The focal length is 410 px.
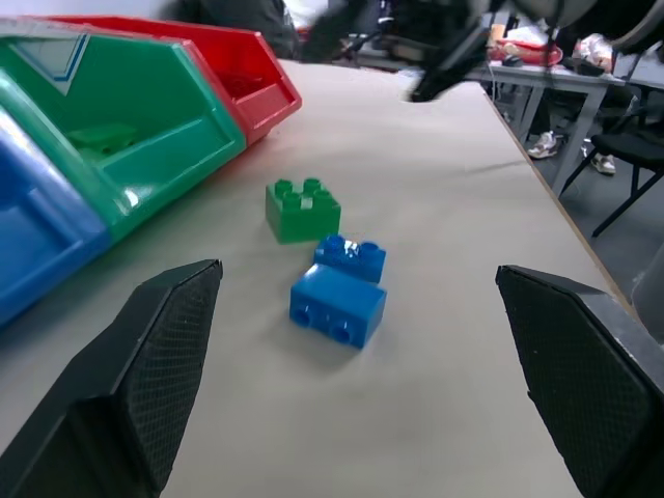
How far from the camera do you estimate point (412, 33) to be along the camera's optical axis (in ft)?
0.871

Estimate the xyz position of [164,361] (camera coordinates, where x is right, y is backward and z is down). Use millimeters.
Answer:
(-28, -68, 19)

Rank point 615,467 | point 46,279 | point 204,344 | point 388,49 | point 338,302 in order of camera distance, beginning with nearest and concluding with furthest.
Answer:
point 615,467 → point 204,344 → point 46,279 → point 338,302 → point 388,49

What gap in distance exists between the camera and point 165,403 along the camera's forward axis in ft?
0.222

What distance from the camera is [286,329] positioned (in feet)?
0.531

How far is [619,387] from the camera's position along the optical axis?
61 mm

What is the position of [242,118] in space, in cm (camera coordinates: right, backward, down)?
(-5.7, -25.7, -8.4)

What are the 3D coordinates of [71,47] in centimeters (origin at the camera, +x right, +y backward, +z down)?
(-15.3, -23.6, -12.0)

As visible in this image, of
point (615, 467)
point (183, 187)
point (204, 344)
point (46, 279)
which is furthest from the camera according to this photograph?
point (183, 187)

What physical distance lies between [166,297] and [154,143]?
14.3 centimetres

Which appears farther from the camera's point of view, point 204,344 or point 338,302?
point 338,302

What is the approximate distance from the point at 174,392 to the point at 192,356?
1.0 centimetres

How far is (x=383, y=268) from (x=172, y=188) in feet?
0.353

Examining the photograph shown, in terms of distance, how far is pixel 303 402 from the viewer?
13.4 cm

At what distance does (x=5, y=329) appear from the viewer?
145 mm

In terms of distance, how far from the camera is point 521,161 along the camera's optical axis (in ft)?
1.213

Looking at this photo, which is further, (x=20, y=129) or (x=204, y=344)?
(x=20, y=129)

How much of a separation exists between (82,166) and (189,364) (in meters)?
0.110

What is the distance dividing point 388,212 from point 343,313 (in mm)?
120

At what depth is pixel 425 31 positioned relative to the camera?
263 millimetres

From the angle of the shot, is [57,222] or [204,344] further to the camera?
[57,222]

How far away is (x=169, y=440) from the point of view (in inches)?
2.74
